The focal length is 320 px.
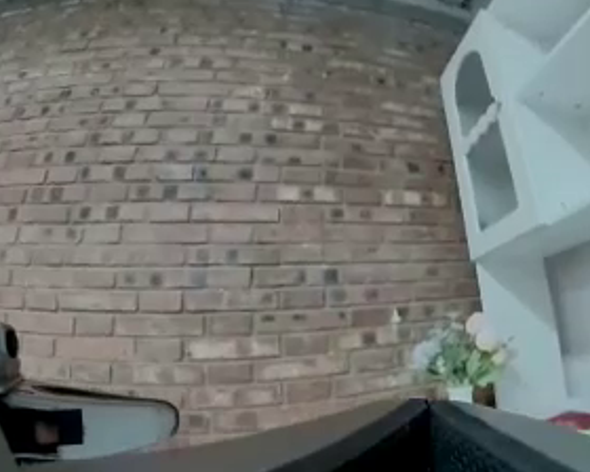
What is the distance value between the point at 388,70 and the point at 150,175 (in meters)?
0.890

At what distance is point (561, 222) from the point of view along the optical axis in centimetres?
46.7

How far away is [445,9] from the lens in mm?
1300

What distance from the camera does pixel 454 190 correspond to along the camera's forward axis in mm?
966

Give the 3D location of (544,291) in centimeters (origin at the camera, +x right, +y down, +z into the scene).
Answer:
(68.7, 16.1, 70.5)

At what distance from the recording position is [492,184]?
0.736m

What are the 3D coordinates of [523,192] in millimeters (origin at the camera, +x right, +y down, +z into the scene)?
(451, -96, 532)

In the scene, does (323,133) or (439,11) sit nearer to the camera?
(323,133)

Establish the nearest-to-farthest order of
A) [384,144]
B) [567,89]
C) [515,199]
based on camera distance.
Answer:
[567,89] < [515,199] < [384,144]

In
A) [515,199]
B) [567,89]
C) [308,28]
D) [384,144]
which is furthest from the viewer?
[308,28]

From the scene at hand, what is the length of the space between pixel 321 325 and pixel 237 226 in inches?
13.79

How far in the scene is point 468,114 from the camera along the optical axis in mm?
820

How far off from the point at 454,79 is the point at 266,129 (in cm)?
60.5

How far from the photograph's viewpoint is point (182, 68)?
1.105m

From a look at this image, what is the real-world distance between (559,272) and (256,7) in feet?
4.877

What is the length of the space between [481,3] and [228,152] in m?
1.361

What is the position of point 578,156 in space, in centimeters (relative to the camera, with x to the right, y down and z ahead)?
(62.7, -20.1, 53.0)

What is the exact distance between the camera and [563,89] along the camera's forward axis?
50.8cm

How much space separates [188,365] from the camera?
2.669 feet

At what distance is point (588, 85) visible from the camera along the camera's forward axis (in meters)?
0.472

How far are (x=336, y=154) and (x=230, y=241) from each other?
405 mm

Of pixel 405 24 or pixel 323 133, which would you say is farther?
pixel 405 24

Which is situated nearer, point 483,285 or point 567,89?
point 567,89
